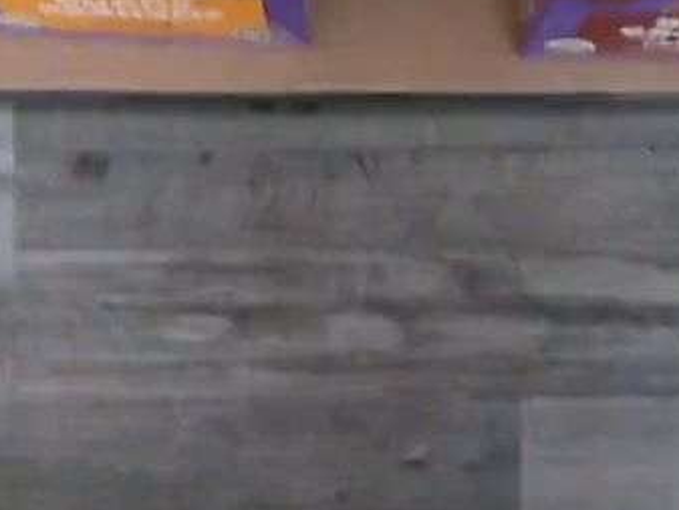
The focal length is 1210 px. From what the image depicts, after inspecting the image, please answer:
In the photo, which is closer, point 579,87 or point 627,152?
point 579,87

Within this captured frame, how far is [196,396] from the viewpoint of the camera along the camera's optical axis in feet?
1.952

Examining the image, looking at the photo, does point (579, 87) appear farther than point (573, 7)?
Yes

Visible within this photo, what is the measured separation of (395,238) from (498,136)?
7.2 centimetres

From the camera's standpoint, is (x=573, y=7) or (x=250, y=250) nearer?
(x=573, y=7)

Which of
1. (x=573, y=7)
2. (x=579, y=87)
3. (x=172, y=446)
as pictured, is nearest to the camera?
(x=573, y=7)

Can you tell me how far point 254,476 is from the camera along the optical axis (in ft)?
1.942

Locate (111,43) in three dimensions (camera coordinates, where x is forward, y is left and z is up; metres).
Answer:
(0.534, 0.099, 0.091)

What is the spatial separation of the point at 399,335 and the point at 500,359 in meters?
0.051

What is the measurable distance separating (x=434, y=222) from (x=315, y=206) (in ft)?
0.195

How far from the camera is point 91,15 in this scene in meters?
0.487

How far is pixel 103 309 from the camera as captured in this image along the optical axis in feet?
1.962

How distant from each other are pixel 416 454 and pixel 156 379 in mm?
133

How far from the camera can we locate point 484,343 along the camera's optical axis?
59.8cm

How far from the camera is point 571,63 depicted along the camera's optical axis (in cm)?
53.6

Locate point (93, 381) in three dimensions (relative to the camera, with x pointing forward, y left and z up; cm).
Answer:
(59.5, 12.1, -6.2)

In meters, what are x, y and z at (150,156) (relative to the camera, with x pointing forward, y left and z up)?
(0.604, 0.094, 0.049)

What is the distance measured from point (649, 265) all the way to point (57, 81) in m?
0.295

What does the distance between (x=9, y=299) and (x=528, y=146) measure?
26.8 cm

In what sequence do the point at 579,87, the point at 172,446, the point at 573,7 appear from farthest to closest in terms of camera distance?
the point at 172,446 → the point at 579,87 → the point at 573,7

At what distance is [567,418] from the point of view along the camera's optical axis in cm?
59.5

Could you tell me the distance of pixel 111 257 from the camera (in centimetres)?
60.0

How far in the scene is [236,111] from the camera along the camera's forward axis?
0.607 meters
